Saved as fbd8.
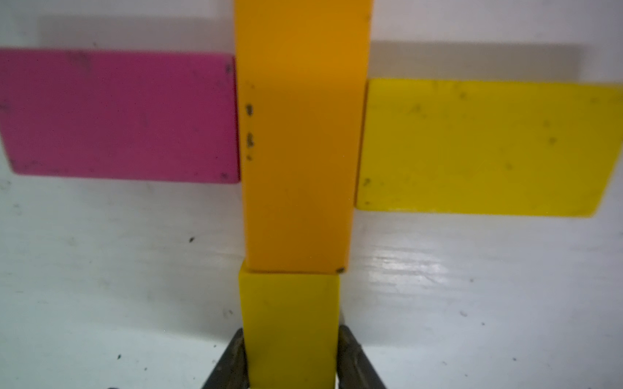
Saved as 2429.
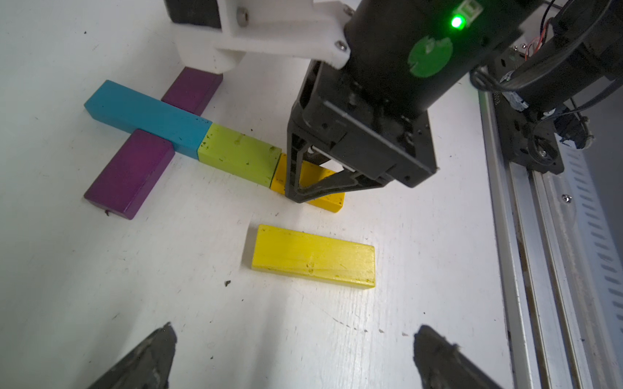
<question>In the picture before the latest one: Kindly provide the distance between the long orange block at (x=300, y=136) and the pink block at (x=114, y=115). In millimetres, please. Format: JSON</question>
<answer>{"result_mm": 45}</answer>
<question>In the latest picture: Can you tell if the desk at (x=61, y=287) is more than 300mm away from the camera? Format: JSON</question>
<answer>{"result": false}</answer>
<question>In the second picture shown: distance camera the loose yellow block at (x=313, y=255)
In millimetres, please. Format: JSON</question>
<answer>{"result_mm": 176}</answer>
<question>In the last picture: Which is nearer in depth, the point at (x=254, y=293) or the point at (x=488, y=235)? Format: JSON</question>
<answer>{"result": "point at (x=254, y=293)"}</answer>
